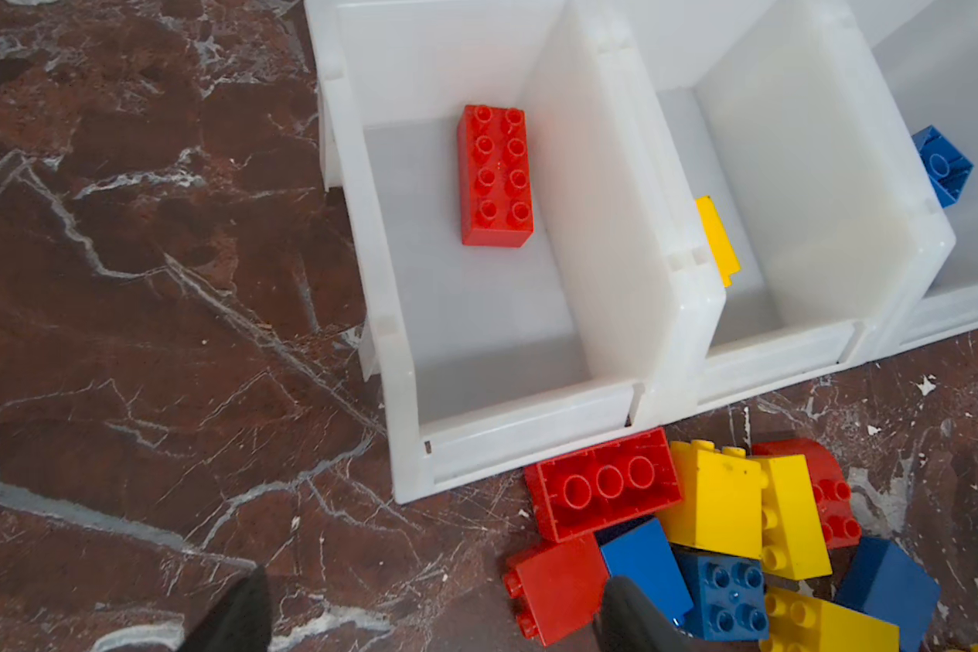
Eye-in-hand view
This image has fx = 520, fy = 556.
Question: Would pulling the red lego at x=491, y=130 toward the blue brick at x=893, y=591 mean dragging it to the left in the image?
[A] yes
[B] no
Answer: B

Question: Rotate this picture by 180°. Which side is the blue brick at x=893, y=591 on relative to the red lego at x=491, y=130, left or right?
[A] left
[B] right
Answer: A

